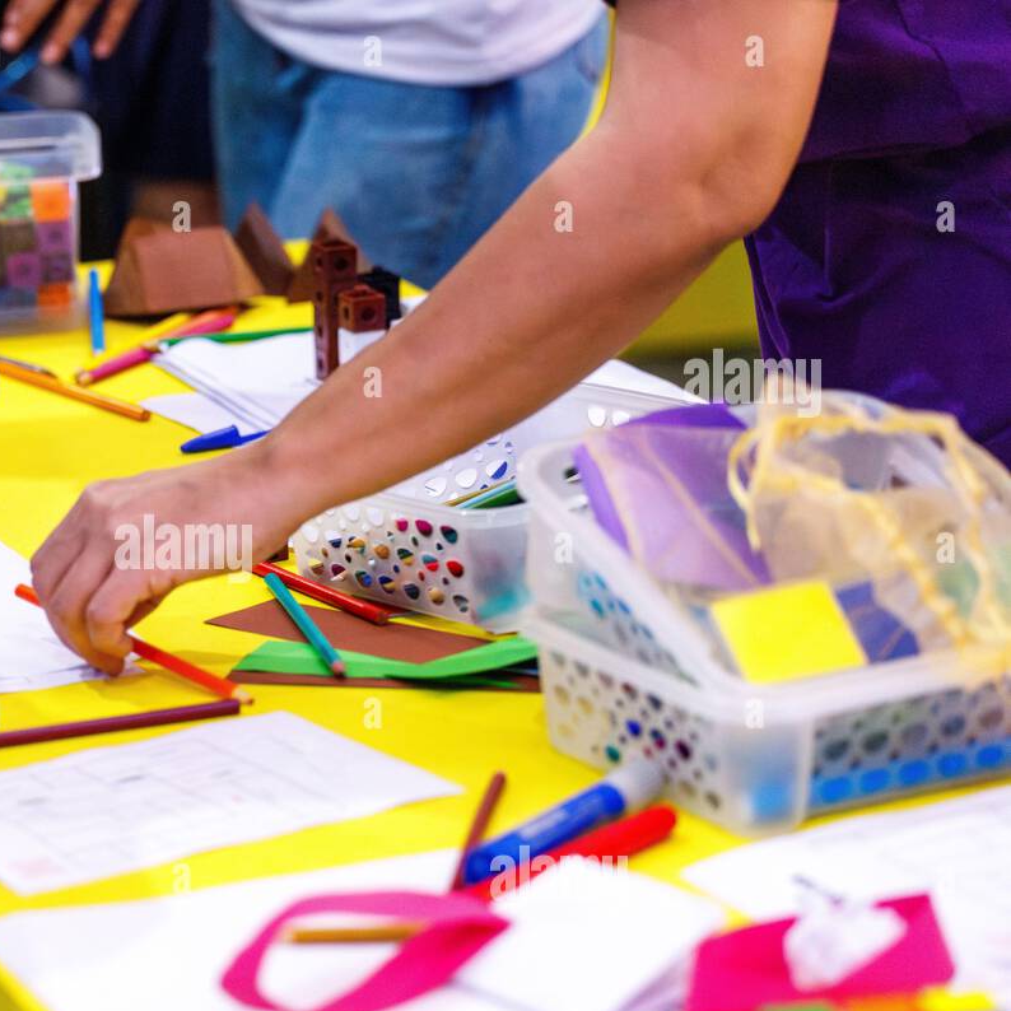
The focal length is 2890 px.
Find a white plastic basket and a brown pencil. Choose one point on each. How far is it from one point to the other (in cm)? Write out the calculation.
White plastic basket: at (453, 537), depth ≈ 129.6 cm
Brown pencil: at (55, 731), depth ≈ 120.0 cm
Offset in the image plane ≈ 19.3 cm
Depth offset = 129.6 - 120.0 = 9.6 cm
Distance = √(offset in the image plane² + depth offset²) = √(19.3² + 9.6²) = 21.6 cm
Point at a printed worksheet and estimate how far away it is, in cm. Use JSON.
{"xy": [155, 800], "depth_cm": 114.5}
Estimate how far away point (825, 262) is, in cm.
138.3
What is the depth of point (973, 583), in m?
1.116
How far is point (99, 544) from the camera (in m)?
1.245
